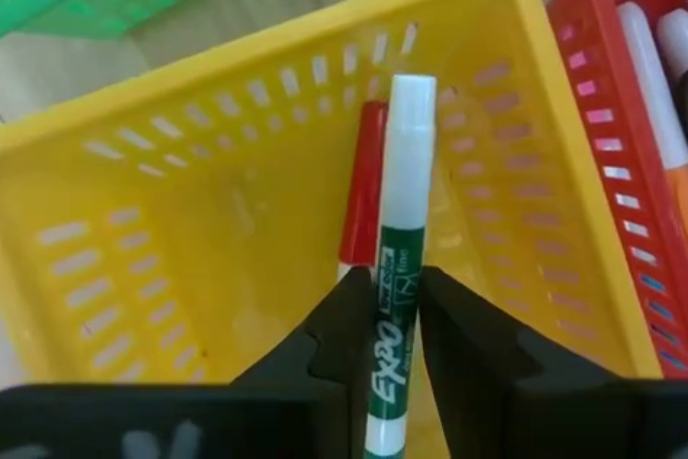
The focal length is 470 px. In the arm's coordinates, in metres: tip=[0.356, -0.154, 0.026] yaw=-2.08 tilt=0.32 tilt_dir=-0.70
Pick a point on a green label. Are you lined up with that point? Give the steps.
Green label: pixel (394, 228)
Spot straight below the gripper: (394, 281)
Offset right in the picture ≈ -0.002 m
Offset up in the picture ≈ 0.014 m
Picture right, in the arm's axes = (cos(yaw), sin(yaw)) = (cos(-2.08), sin(-2.08)) = (-0.487, -0.873)
Picture up, in the arm's axes = (-sin(yaw), cos(yaw)) = (0.873, -0.487)
Move = offset right × picture right + offset up × picture up = -0.002 × (-0.487, -0.873) + 0.014 × (0.873, -0.487) = (0.013, -0.005) m
Goal = tip + move = (0.356, -0.154) + (0.013, -0.005) = (0.369, -0.159) m
Length of the move = √(0.013² + (-0.005)²) = 0.014 m
Lined up (within 0.02 m)? 0.014 < 0.02, so yes
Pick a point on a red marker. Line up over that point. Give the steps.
Red marker: pixel (362, 186)
Spot straight below the gripper: (394, 281)
Offset right in the picture ≈ -0.005 m
Offset up in the picture ≈ 0.021 m
Picture right, in the arm's axes = (cos(yaw), sin(yaw)) = (cos(-2.08), sin(-2.08)) = (-0.487, -0.873)
Picture up, in the arm's axes = (-sin(yaw), cos(yaw)) = (0.873, -0.487)
Move = offset right × picture right + offset up × picture up = -0.005 × (-0.487, -0.873) + 0.021 × (0.873, -0.487) = (0.021, -0.006) m
Goal = tip + move = (0.356, -0.154) + (0.021, -0.006) = (0.377, -0.160) m
Length of the move = √(0.021² + (-0.006)²) = 0.022 m
Lined up before the move (within 0.02 m)? 0.022 ≥ 0.02, so no
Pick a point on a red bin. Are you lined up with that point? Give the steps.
Red bin: pixel (627, 177)
Spot straight below the gripper: (394, 281)
Offset right in the picture ≈ 0.049 m
Offset up in the picture ≈ 0.024 m
Picture right, in the arm's axes = (cos(yaw), sin(yaw)) = (cos(-2.08), sin(-2.08)) = (-0.487, -0.873)
Picture up, in the arm's axes = (-sin(yaw), cos(yaw)) = (0.873, -0.487)
Move = offset right × picture right + offset up × picture up = 0.049 × (-0.487, -0.873) + 0.024 × (0.873, -0.487) = (-0.003, -0.054) m
Goal = tip + move = (0.356, -0.154) + (-0.003, -0.054) = (0.353, -0.208) m
Length of the move = √((-0.003)² + (-0.054)²) = 0.054 m
Lined up (within 0.02 m)? 0.054 ≥ 0.02, so no
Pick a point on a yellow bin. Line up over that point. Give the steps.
Yellow bin: pixel (174, 228)
Spot straight below the gripper: (394, 281)
Offset right in the picture ≈ -0.060 m
Offset up in the picture ≈ 0.009 m
Picture right, in the arm's axes = (cos(yaw), sin(yaw)) = (cos(-2.08), sin(-2.08)) = (-0.487, -0.873)
Picture up, in the arm's axes = (-sin(yaw), cos(yaw)) = (0.873, -0.487)
Move = offset right × picture right + offset up × picture up = -0.060 × (-0.487, -0.873) + 0.009 × (0.873, -0.487) = (0.037, 0.048) m
Goal = tip + move = (0.356, -0.154) + (0.037, 0.048) = (0.393, -0.106) m
Length of the move = √(0.037² + 0.048²) = 0.061 m
Lined up before the move (within 0.02 m)? 0.061 ≥ 0.02, so no
